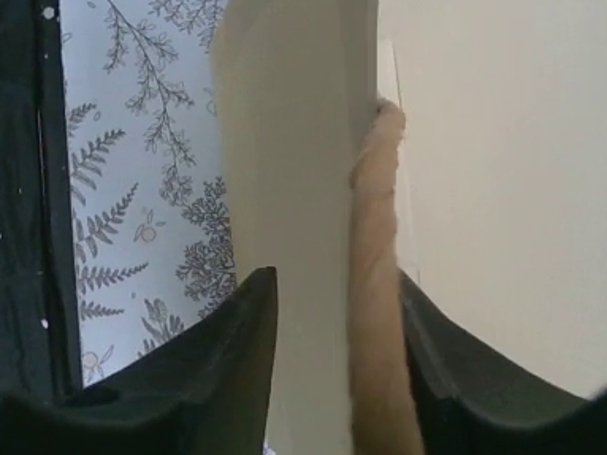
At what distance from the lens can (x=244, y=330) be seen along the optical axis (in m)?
0.103

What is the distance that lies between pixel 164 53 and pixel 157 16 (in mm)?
20

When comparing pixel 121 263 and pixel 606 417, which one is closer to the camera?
pixel 606 417

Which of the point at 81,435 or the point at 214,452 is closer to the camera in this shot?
the point at 81,435

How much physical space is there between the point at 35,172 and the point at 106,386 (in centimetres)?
27.5

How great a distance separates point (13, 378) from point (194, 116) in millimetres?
166

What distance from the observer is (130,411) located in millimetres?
68

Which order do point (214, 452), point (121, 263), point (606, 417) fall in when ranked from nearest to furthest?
1. point (606, 417)
2. point (214, 452)
3. point (121, 263)

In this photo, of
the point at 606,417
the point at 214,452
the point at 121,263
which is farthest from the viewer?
the point at 121,263

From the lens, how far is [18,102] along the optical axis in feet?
1.060

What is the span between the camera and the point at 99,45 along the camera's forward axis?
12.92 inches

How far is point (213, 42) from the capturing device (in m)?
0.339

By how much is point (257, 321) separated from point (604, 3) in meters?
0.429

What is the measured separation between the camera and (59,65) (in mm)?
326

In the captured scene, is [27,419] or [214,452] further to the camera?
[214,452]

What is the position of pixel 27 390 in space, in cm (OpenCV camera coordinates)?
(-14.3, 8.5, 33.4)

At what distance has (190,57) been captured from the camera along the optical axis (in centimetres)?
34.0

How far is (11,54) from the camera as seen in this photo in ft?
1.052

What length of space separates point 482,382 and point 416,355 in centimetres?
1.4

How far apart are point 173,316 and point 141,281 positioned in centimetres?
2.6

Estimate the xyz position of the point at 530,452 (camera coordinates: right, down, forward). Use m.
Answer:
(0.016, 0.016, 0.043)

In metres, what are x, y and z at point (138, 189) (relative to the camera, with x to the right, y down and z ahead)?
(-0.088, -0.021, 0.338)

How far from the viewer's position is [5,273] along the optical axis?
0.328 meters
